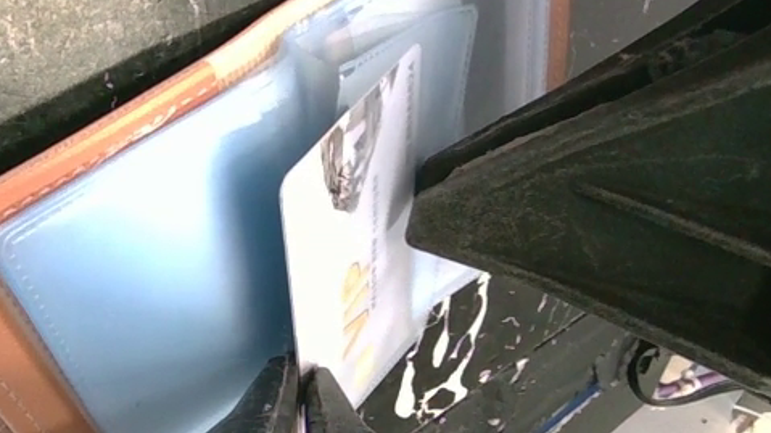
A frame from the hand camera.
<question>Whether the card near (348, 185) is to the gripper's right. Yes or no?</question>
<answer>Yes.</answer>
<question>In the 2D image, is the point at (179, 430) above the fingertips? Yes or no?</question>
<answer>No.</answer>
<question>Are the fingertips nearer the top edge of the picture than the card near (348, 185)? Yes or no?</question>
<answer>No.</answer>
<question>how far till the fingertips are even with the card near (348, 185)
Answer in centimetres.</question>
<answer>About 2.4 cm.</answer>
